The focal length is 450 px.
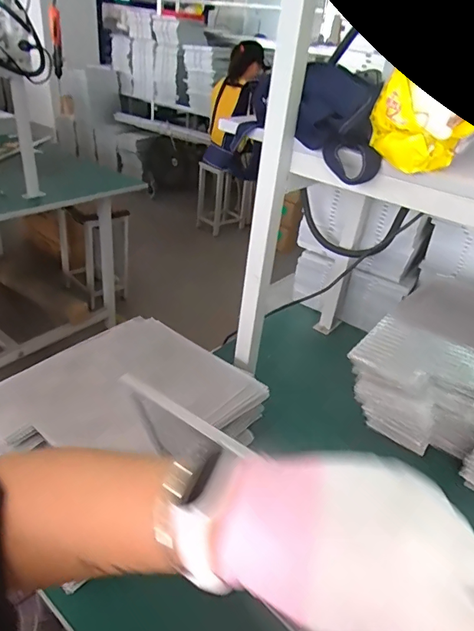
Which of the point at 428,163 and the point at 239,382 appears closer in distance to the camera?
the point at 428,163

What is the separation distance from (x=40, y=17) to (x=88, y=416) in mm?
1158

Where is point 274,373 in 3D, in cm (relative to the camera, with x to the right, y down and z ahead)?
(8.2, 12.7, 98.0)

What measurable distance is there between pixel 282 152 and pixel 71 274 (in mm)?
1915

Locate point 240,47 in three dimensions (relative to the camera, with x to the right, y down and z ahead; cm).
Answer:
(2.1, -148.0, 247.2)

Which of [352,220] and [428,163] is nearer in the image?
[428,163]

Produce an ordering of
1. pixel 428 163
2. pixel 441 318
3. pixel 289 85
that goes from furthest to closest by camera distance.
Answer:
pixel 441 318
pixel 289 85
pixel 428 163

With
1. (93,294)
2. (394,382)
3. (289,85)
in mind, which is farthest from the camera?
(93,294)

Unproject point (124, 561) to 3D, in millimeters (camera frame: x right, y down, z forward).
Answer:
(-67, 145, 264)

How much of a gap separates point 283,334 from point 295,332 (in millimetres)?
27

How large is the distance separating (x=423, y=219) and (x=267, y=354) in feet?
1.42

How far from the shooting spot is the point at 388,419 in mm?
774

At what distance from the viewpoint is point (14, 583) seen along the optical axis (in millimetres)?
278

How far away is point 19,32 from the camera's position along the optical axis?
114.3 cm

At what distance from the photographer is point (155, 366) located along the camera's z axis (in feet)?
2.26

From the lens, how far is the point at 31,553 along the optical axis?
27.2 cm

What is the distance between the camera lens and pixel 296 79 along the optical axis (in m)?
0.54

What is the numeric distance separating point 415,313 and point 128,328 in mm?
504

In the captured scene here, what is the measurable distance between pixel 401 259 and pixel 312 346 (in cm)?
27.2

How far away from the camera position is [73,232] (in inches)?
80.12

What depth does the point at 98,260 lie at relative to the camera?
6.425 feet

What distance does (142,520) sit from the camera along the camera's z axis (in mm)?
266

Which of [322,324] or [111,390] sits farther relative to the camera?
[322,324]
